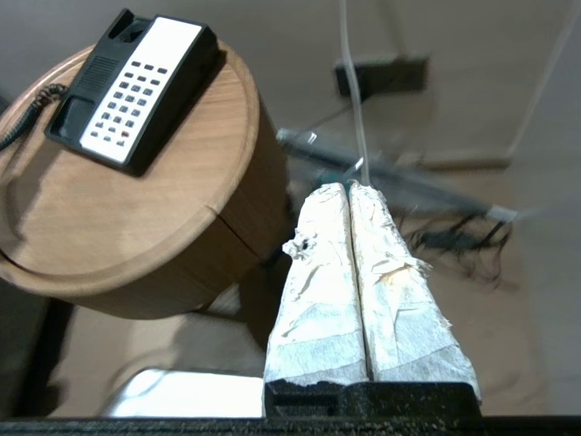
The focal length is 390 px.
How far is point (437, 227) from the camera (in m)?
0.919
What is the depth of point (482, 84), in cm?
71.1
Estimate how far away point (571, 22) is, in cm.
57.0
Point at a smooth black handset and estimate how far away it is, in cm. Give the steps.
Position in the image: (145, 74)
Edges: (89, 56), (183, 118)
Span in pixels = √((183 − 89)² + (118 − 56)²) = 113 px
True span ≈ 13.3 cm
Distance from the camera = focal length × true span / span in pixels = 390 × 13.3 / 113 = 45.9 cm
